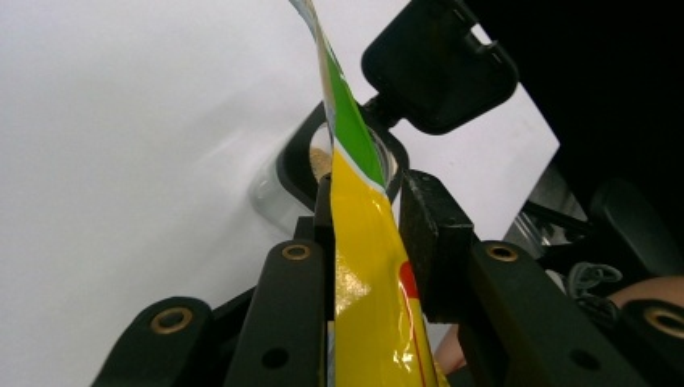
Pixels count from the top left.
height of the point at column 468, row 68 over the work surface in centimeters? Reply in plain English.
It's 14.5cm up.
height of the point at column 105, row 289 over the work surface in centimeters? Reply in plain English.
It's 0.0cm up.
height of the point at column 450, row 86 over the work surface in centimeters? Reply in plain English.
Its height is 13.0cm.
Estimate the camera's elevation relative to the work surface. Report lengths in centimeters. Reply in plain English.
It's 25.7cm up.
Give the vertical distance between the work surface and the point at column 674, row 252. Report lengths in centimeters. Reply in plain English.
It's 7.5cm up.
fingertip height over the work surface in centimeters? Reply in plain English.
The drop is 16.5cm.
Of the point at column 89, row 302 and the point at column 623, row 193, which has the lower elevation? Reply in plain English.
It's the point at column 89, row 302.
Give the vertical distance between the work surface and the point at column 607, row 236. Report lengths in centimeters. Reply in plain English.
It's 5.9cm up.
